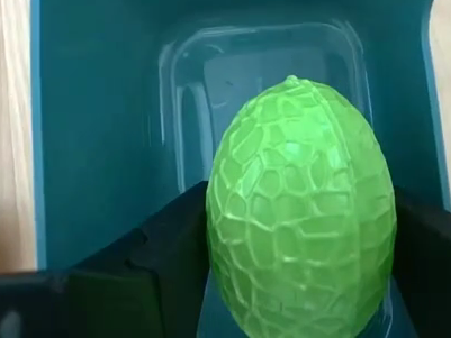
(1) How far the fingers are from the teal-blue tupperware seen at [87, 102]?
Solution: About 2.7 in.
